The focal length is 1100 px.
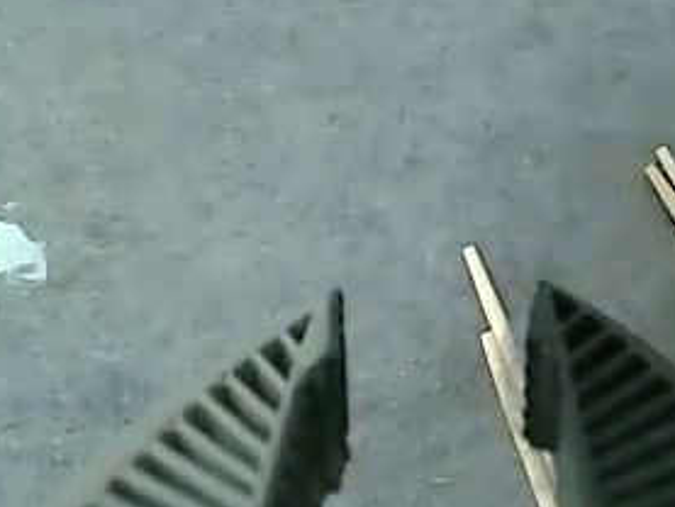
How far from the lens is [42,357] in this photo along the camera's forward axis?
365 millimetres

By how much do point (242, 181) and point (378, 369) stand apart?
8.0 cm

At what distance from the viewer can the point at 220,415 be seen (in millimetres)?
108

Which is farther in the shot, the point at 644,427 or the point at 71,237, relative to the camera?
the point at 71,237

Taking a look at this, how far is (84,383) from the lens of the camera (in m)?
0.362

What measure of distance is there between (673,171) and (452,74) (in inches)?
3.32

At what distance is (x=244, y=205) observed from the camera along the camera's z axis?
0.376 metres

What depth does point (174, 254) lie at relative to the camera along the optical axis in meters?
0.372

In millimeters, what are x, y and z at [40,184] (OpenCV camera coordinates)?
(-100, -24, 383)

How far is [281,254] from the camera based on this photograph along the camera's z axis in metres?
0.370

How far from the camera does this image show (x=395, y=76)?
1.267ft

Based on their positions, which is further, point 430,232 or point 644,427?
point 430,232

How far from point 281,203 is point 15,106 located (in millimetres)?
101

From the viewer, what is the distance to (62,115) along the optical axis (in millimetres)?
390

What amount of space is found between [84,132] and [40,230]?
0.121 ft

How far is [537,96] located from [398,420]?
4.81 inches

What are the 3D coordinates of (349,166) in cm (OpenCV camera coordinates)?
(0.4, -3.0, 37.7)

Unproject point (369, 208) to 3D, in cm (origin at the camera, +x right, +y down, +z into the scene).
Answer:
(1.1, -1.5, 37.2)

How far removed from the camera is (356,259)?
368mm

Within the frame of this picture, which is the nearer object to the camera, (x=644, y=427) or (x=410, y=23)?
(x=644, y=427)

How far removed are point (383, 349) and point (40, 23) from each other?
17.2cm
